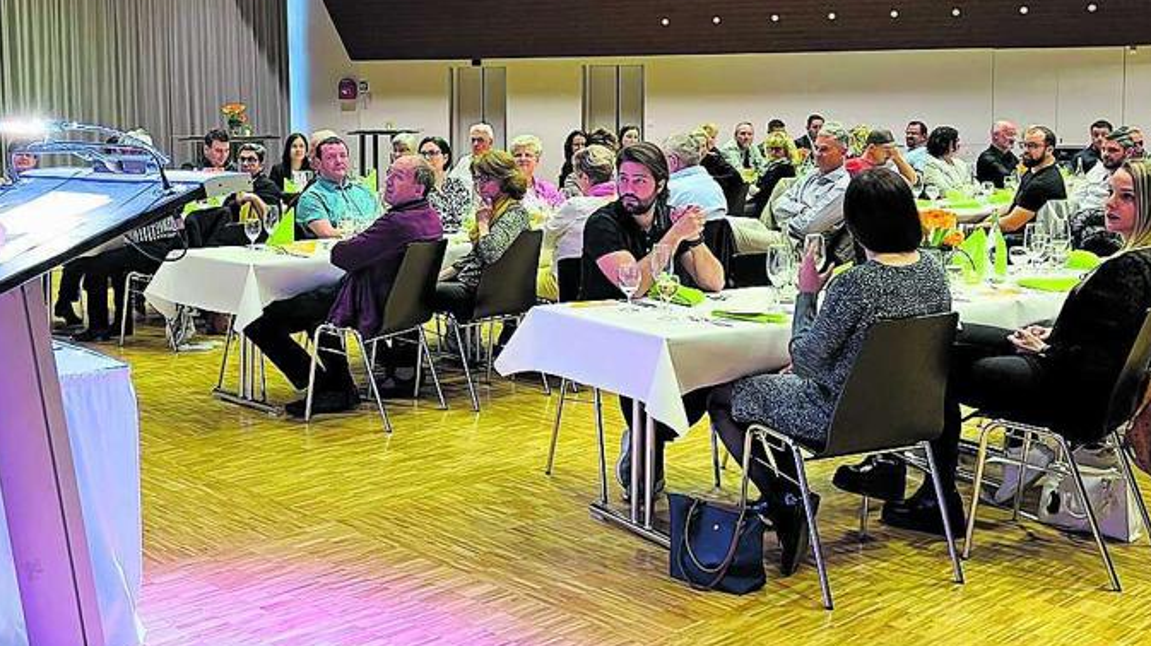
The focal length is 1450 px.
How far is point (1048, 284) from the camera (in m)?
5.54
